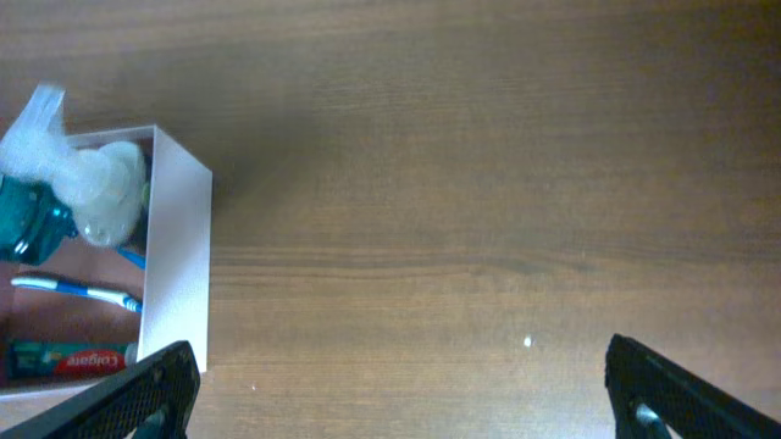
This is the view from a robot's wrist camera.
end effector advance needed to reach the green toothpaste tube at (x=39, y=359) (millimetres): 186
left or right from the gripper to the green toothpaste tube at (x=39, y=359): left
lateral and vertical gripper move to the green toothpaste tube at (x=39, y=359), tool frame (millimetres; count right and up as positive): -304, -183
